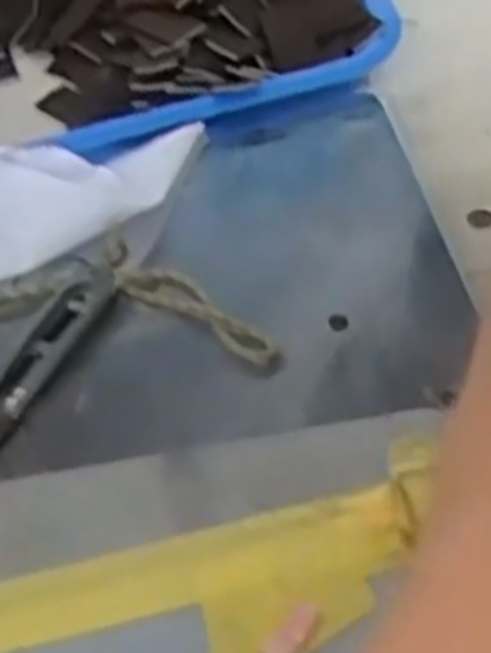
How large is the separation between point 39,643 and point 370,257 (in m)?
0.193

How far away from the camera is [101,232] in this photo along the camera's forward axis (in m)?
0.451

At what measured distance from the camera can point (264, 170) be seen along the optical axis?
468 mm

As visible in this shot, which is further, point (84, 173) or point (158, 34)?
point (158, 34)

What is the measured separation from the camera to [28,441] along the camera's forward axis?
39.4 centimetres

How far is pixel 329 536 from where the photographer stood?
13.96 inches

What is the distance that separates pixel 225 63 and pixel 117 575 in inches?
9.74

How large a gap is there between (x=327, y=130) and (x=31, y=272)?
141mm

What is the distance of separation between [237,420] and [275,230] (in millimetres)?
98

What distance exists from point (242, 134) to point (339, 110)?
0.145ft

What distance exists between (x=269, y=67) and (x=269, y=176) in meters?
0.057

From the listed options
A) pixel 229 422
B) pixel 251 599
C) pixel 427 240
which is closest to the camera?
pixel 251 599

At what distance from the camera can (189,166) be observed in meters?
0.471

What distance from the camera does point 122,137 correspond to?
0.486 meters

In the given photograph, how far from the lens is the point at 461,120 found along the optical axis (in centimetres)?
50.4

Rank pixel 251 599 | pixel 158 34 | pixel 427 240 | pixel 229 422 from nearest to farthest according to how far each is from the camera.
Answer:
pixel 251 599
pixel 229 422
pixel 427 240
pixel 158 34

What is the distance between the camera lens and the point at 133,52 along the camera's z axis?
0.513 metres

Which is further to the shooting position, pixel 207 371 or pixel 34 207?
pixel 34 207

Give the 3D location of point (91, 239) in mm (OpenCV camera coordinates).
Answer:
(-62, -35, 449)

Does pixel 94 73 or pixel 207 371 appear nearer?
pixel 207 371

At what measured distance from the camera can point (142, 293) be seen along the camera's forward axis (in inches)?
17.01

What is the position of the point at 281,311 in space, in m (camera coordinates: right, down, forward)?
(0.014, -0.006, 0.416)

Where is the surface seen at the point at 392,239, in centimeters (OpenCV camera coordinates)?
(6.0, -3.5, 43.6)
